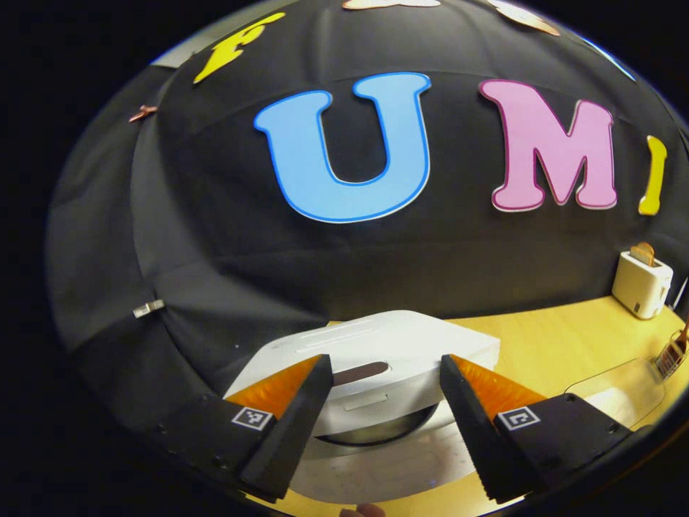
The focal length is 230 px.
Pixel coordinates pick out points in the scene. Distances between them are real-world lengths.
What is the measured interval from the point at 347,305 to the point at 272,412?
47.8 centimetres

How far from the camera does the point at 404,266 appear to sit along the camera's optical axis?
1.452 feet

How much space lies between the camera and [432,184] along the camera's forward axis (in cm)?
33.5

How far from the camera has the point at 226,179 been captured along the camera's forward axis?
1.397 feet

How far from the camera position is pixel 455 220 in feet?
1.181

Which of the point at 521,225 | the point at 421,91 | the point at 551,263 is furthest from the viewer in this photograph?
the point at 551,263

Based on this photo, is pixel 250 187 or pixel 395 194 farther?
pixel 250 187

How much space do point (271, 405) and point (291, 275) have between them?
0.451 m

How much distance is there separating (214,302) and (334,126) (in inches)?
22.29

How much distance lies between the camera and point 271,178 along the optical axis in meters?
0.402

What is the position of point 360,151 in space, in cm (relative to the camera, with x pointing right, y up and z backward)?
(1.9, 19.5, -33.7)

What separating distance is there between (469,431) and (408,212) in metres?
0.361

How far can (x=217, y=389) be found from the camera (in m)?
0.521

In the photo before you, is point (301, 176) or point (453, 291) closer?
point (301, 176)

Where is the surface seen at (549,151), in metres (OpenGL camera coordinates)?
(0.331, 0.216, -0.230)

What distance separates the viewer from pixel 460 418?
0.076 m

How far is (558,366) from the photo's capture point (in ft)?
0.818

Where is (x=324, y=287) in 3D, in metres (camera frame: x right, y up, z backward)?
(-0.049, -0.076, -0.528)

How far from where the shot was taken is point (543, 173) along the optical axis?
0.849 feet

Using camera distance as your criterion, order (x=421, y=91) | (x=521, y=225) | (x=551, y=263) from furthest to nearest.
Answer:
(x=551, y=263) → (x=521, y=225) → (x=421, y=91)

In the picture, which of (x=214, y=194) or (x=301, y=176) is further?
(x=214, y=194)

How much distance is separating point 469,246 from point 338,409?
381 millimetres
